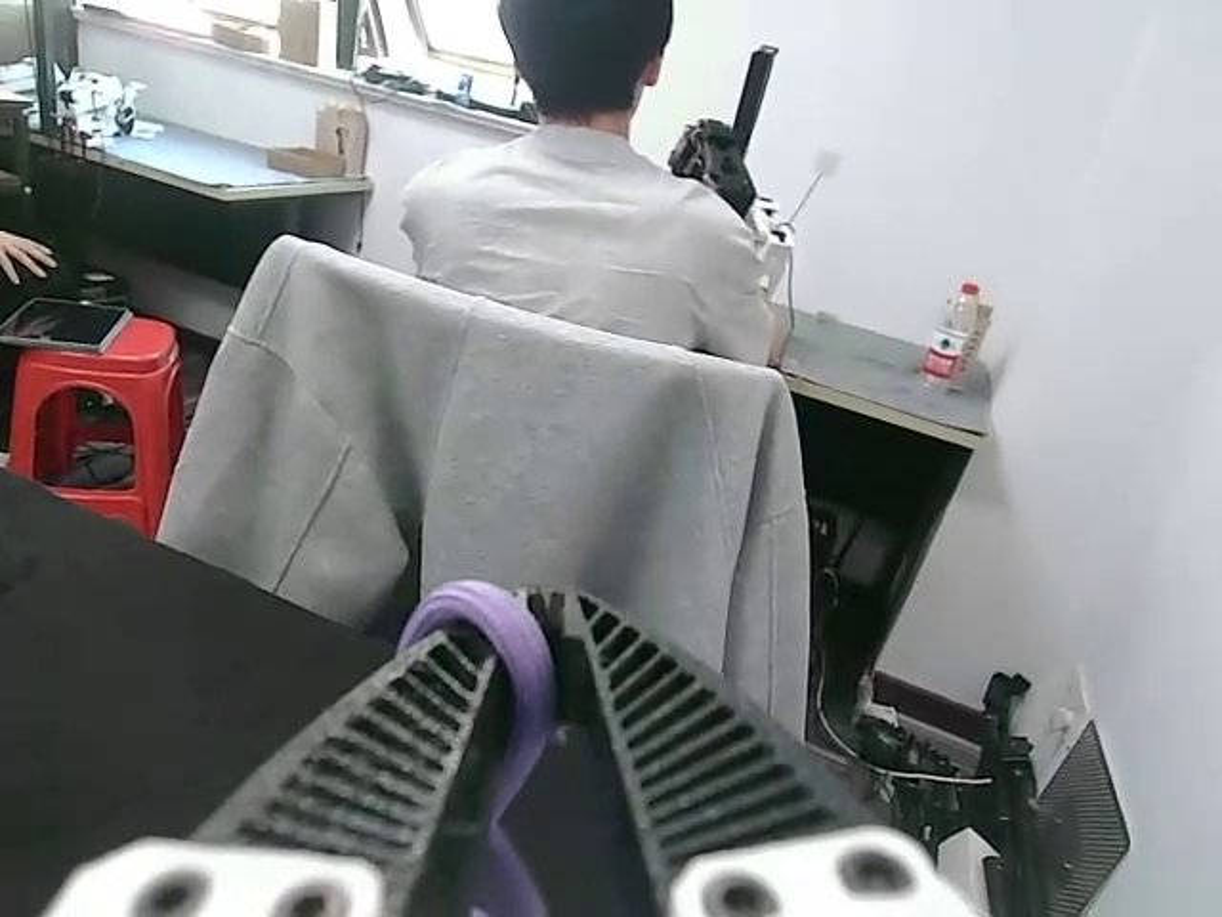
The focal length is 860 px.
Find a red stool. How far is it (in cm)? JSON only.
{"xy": [138, 371], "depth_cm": 172.9}
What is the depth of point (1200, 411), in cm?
146.2
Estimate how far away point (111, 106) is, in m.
2.243
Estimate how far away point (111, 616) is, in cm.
63.5
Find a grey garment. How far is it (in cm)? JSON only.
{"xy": [379, 405], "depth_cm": 77.1}
